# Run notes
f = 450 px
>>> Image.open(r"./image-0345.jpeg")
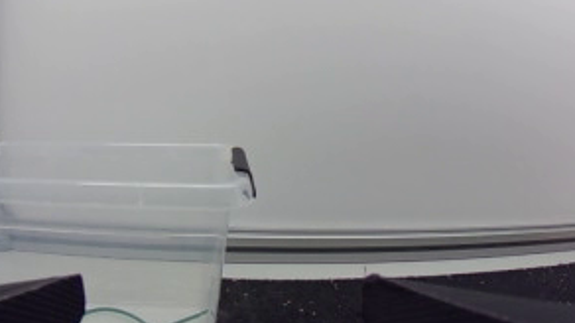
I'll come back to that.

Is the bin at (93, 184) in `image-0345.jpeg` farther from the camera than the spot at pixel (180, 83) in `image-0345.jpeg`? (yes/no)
no

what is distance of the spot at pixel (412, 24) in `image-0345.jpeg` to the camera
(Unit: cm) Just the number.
61.0

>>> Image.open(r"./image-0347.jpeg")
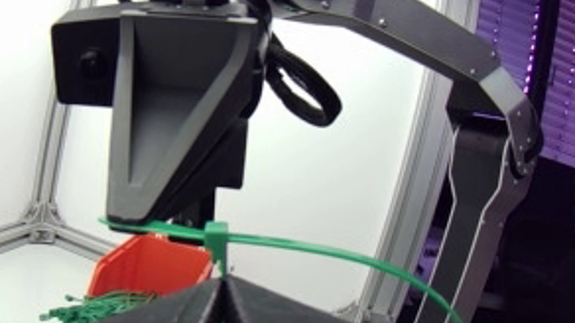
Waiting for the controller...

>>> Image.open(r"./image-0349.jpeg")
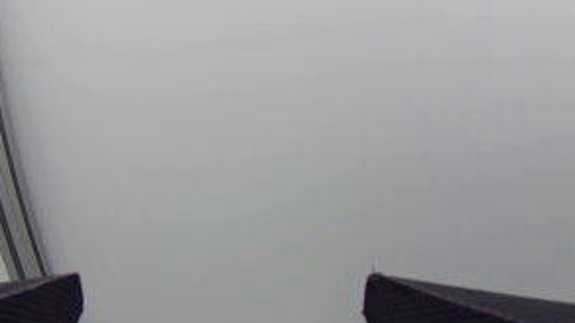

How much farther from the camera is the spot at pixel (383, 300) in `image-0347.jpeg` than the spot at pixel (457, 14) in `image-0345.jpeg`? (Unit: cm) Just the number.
17.3

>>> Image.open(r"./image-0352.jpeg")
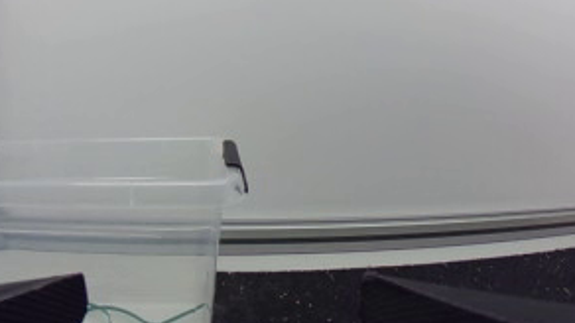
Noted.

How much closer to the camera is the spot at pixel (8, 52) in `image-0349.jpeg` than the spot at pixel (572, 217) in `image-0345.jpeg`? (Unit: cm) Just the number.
29.8

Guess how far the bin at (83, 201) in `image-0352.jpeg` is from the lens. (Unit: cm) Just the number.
26.7

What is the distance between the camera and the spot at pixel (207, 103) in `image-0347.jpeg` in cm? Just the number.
13.3

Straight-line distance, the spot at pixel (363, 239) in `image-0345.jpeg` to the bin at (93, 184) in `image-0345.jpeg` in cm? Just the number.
43.0

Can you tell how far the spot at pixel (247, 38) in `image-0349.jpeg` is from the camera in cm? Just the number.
42.8

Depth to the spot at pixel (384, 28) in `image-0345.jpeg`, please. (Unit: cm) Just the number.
60.6

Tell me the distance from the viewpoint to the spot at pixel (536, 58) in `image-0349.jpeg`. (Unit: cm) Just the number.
43.9

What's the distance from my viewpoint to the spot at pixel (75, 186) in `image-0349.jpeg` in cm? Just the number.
46.8

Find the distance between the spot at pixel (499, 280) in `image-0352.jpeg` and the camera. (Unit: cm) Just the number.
50.0

